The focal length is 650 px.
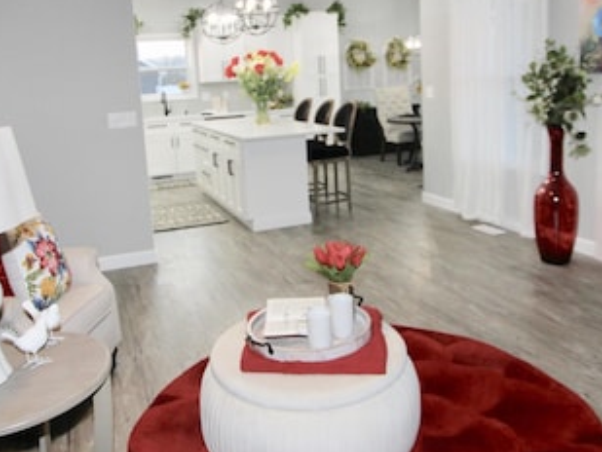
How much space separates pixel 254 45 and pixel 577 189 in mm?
6338

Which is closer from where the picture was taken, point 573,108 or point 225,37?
point 573,108

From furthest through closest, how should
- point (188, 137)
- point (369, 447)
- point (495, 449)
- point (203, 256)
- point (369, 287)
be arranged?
point (188, 137)
point (203, 256)
point (369, 287)
point (495, 449)
point (369, 447)

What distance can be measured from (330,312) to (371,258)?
273cm

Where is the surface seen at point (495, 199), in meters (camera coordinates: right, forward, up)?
(1.69, 5.75, 0.24)

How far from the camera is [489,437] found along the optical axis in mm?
2542

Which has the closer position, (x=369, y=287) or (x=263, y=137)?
(x=369, y=287)

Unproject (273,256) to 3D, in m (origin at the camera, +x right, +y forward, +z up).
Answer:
(-0.23, 5.19, -0.24)

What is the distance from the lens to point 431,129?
6.63m

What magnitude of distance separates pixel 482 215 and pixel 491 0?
185cm

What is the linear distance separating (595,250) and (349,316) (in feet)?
10.1

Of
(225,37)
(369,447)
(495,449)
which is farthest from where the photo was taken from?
(225,37)

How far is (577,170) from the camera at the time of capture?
4.87 metres

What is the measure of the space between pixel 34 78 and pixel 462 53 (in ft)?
12.0

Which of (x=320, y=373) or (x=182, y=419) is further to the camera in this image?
(x=182, y=419)

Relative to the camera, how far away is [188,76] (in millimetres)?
9983

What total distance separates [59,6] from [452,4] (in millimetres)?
3428

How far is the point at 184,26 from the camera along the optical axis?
9.70m

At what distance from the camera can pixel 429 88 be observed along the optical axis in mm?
6562

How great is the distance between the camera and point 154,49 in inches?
386

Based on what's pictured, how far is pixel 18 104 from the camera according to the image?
459cm

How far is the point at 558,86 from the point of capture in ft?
14.5

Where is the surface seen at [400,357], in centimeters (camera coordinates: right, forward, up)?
(34, 229, -45)
